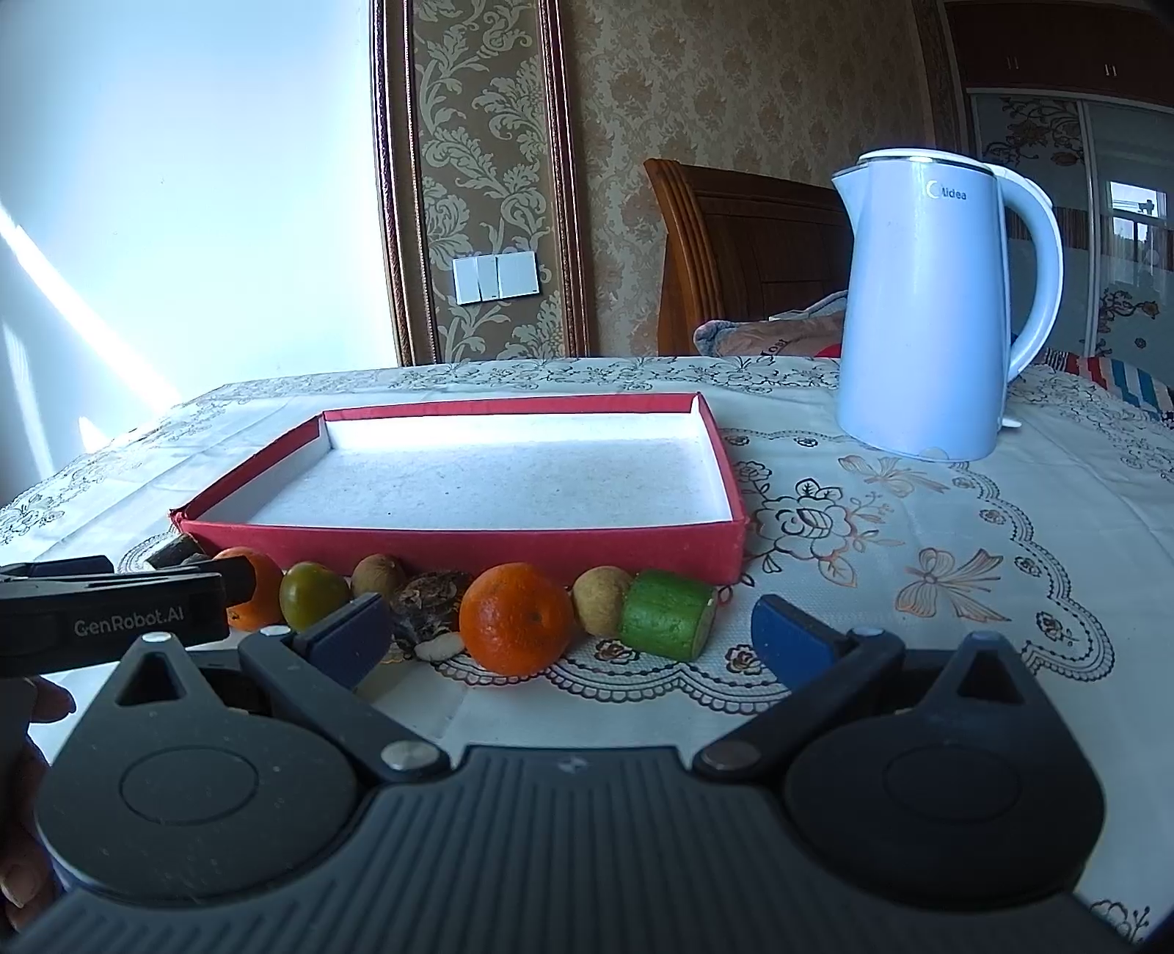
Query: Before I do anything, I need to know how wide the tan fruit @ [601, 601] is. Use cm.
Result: 2.0 cm
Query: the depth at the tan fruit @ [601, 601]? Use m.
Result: 0.204 m
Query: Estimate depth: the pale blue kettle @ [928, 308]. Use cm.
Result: 31.8 cm
